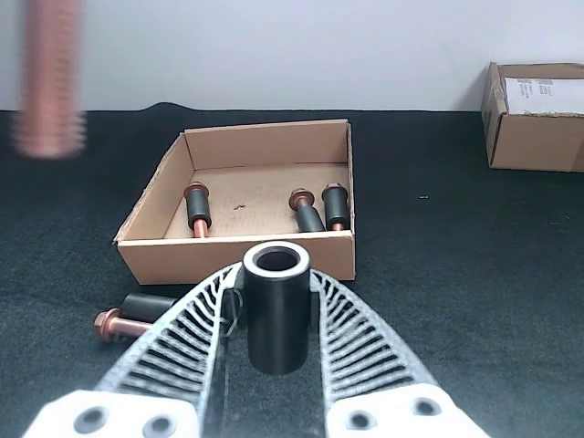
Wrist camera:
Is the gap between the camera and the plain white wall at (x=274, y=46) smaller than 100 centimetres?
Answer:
Yes.
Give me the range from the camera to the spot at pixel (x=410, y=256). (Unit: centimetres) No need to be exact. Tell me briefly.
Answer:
The spot at pixel (x=410, y=256) lies at roughly 29 centimetres from the camera.
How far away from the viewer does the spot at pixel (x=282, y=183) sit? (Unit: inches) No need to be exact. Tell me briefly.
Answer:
The estimated depth of the spot at pixel (x=282, y=183) from the camera is 15 inches.
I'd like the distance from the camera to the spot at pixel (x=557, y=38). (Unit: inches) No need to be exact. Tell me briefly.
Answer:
Along the camera's viewing axis, the spot at pixel (x=557, y=38) is 15 inches out.
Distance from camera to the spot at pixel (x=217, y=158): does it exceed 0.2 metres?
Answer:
Yes.
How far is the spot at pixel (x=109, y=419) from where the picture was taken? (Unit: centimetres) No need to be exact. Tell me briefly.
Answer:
Relative to the camera, the spot at pixel (x=109, y=419) sits at a depth of 7 centimetres.
